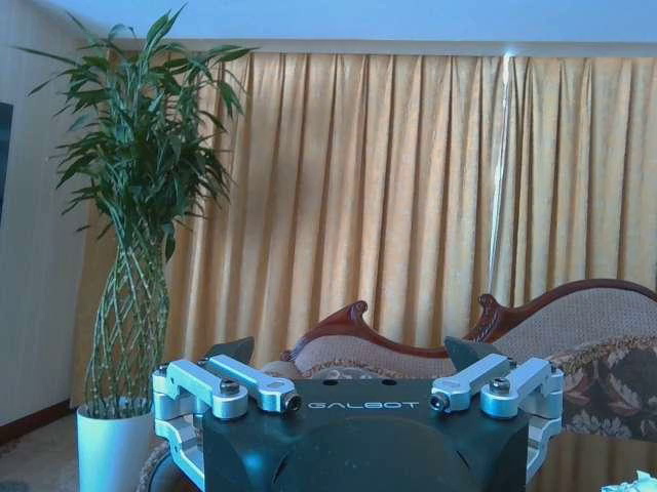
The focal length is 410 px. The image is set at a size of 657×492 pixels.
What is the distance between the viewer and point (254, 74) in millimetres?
2509

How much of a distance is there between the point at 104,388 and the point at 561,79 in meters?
2.902

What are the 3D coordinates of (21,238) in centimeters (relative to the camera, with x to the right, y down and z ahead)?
(-163.4, -7.0, 211.5)

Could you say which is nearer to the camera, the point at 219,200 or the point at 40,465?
the point at 40,465

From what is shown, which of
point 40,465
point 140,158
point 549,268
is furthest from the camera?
point 549,268

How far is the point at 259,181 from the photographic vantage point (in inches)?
97.32

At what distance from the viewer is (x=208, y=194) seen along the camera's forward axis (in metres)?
2.496

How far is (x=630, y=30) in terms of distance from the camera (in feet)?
6.418

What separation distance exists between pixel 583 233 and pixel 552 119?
2.229ft

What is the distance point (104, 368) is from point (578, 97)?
2.845 metres

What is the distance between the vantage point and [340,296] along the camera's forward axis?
2.364m

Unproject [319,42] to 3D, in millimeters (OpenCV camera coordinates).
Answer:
(-62, -1223, 2347)

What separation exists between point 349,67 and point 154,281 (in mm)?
1675

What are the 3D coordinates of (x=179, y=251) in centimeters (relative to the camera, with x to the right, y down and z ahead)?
(-93.4, 0.1, 249.1)

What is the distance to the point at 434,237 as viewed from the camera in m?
2.322

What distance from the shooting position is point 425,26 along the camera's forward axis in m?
2.043

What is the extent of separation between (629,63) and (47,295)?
3.594 metres

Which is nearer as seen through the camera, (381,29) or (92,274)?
(381,29)

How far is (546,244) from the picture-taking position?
2.294 m

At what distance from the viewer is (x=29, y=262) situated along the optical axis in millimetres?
2172

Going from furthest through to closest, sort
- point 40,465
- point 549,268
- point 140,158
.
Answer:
1. point 549,268
2. point 40,465
3. point 140,158

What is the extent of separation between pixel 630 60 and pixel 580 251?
1.135 metres

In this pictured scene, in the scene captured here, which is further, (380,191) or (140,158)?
(380,191)
